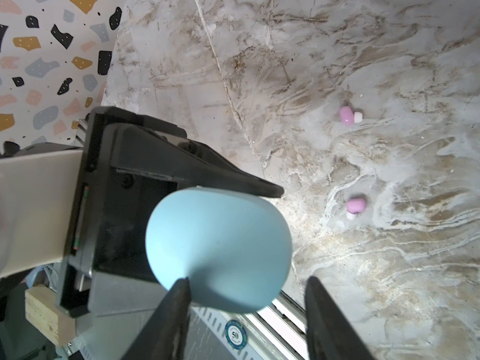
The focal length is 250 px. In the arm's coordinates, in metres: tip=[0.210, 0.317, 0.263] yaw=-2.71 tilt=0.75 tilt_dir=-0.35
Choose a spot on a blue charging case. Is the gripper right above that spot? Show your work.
Blue charging case: at (216, 248)
Spot straight below the gripper: (245, 291)
Offset right in the image ~ -0.009 m
Offset up in the image ~ 0.015 m
Image right, in the arm's axes = (cos(yaw), sin(yaw)) = (cos(-2.71), sin(-2.71)) = (-0.908, -0.418)
Image up, in the arm's axes = (-sin(yaw), cos(yaw)) = (0.418, -0.908)
Move = offset right * image right + offset up * image up = -0.009 * (-0.908, -0.418) + 0.015 * (0.418, -0.908) = (0.014, -0.010) m
Target = tip + move = (0.210, 0.317) + (0.014, -0.010) = (0.224, 0.307) m
Distance to move = sqrt(0.014**2 + (-0.010)**2) = 0.017 m
Lined up (within 0.02 m)? 0.017 < 0.02, so yes
